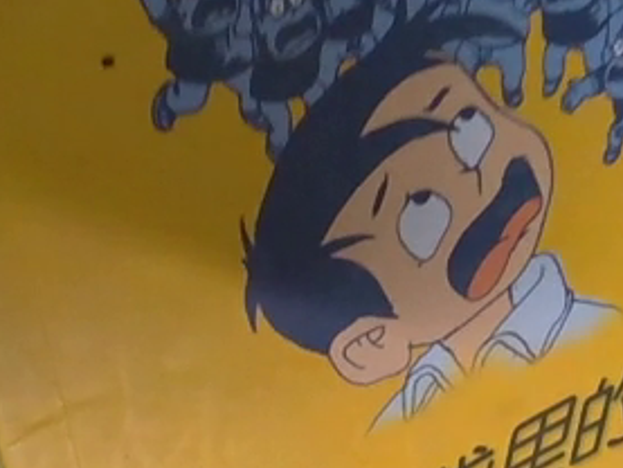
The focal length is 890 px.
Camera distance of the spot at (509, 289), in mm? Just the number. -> 133
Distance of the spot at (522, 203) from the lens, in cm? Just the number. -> 12.8
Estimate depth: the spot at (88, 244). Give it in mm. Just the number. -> 97
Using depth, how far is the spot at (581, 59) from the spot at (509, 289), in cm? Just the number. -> 3.3
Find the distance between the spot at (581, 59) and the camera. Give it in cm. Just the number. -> 12.4
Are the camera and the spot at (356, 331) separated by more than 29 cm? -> nope
